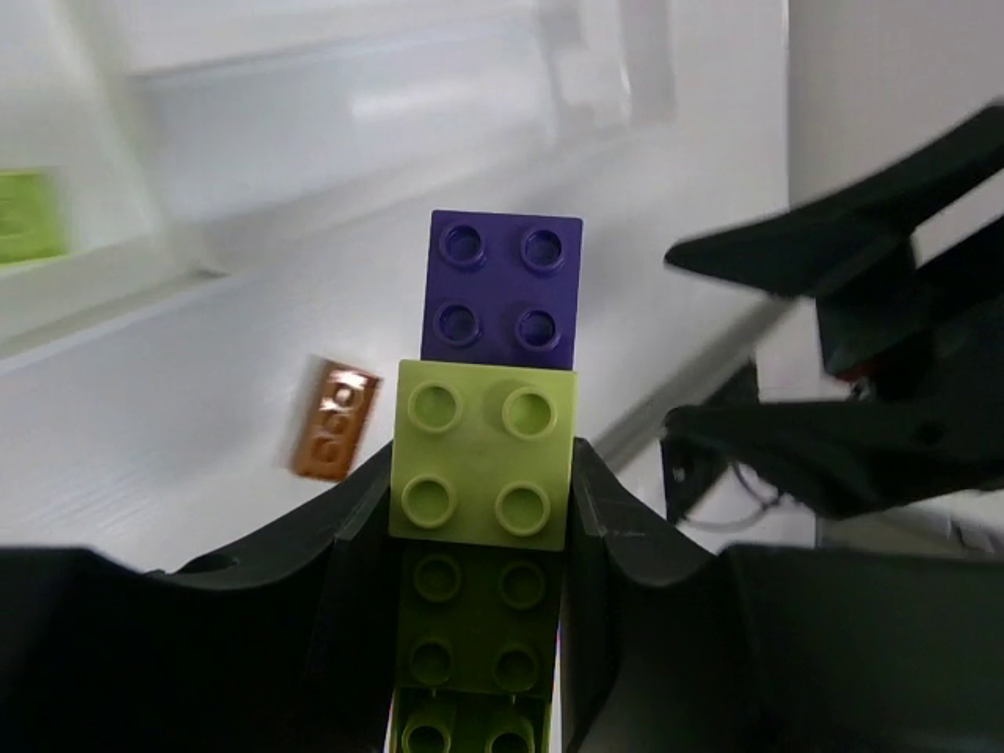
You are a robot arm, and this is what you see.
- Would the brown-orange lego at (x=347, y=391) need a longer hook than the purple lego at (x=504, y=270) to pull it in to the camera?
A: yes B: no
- A
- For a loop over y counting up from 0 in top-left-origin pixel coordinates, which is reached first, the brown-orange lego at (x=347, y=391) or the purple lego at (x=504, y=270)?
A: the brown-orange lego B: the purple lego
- B
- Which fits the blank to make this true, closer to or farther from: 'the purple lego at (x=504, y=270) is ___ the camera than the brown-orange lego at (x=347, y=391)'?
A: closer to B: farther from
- A
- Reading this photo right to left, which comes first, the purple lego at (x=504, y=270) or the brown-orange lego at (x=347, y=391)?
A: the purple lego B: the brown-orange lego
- A
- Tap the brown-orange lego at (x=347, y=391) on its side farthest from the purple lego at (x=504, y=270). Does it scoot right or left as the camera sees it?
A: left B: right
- B
